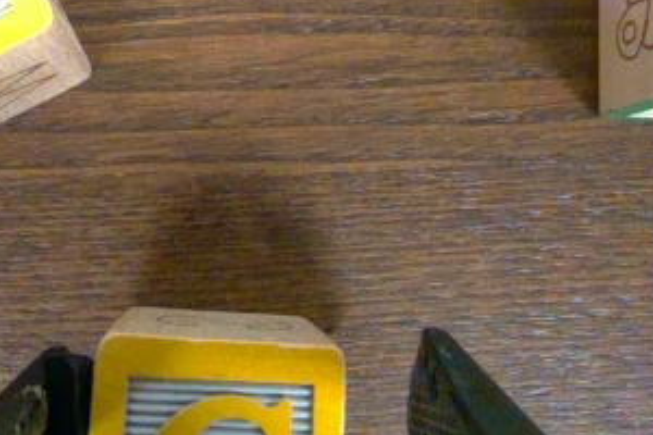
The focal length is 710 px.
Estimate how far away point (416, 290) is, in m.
0.115
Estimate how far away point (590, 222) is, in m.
0.117
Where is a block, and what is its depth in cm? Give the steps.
Location: (218, 390)
Opposite edges: (91, 414), (343, 425)
Apparent span = √((343 - 91)² + (425 - 414)²) = 252 px
True span ≈ 2.9 cm
Depth = focal length × true span / apparent span = 710 × 2.9 / 252 = 8.2 cm
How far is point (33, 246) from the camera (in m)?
0.115
